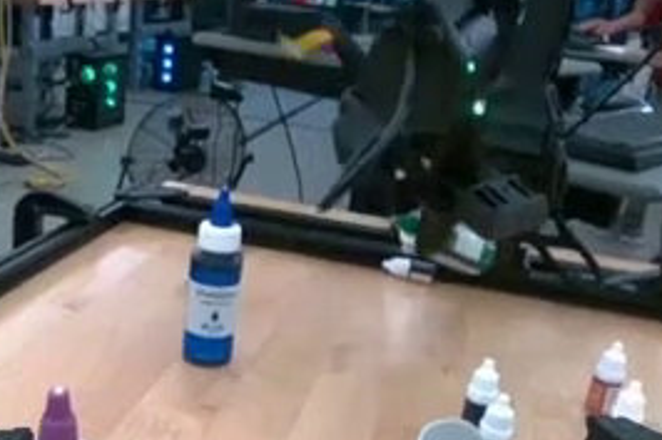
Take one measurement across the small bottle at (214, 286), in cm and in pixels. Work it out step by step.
True size ≈ 11.2 cm
Edge pixels: (207, 365), (223, 189)
Size in pixels = √((223 − 207)² + (365 − 189)²) = 177 px
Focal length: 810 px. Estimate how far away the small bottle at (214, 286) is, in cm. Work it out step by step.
Depth = focal length × true size ÷ size in pixels = 810 × 11.2 ÷ 177 = 51.3 cm
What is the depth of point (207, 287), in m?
0.50
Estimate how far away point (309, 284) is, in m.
0.67
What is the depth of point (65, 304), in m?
0.58
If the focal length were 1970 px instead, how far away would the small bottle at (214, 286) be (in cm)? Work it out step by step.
Depth = focal length × true size ÷ size in pixels = 1970 × 11.2 ÷ 177 = 124.7 cm
